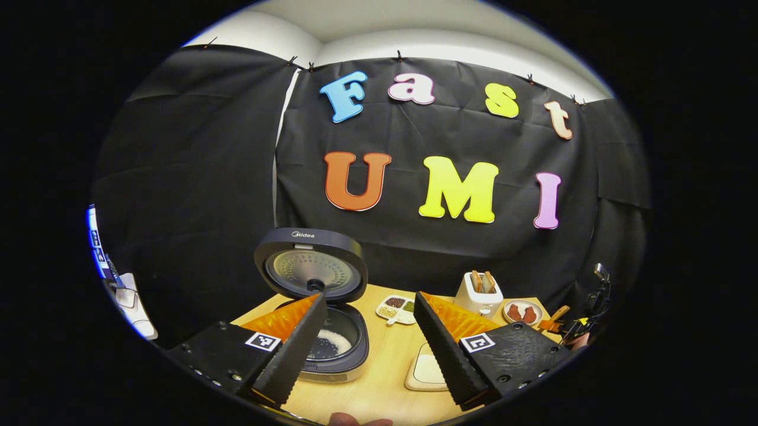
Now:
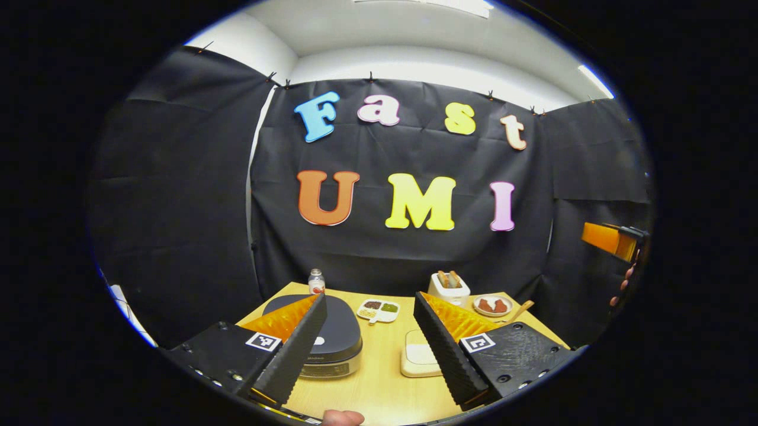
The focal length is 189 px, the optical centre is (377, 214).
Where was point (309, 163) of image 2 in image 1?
[337, 144]
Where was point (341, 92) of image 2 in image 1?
[369, 71]
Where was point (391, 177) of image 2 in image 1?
[426, 160]
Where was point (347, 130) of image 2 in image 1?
[377, 109]
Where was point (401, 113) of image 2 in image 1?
[436, 92]
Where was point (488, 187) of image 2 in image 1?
[533, 177]
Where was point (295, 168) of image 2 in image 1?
[322, 150]
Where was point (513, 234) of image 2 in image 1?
[556, 232]
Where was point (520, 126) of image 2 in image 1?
[564, 114]
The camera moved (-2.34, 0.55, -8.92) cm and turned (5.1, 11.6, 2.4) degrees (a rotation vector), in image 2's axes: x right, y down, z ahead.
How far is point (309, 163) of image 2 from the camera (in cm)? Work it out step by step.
Same point in image 1: (337, 144)
Lens distortion: too large to triangulate
Depth ≈ 91.0 cm
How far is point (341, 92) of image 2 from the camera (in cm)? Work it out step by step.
Same point in image 1: (369, 71)
Lens distortion: too large to triangulate
Depth ≈ 88.9 cm
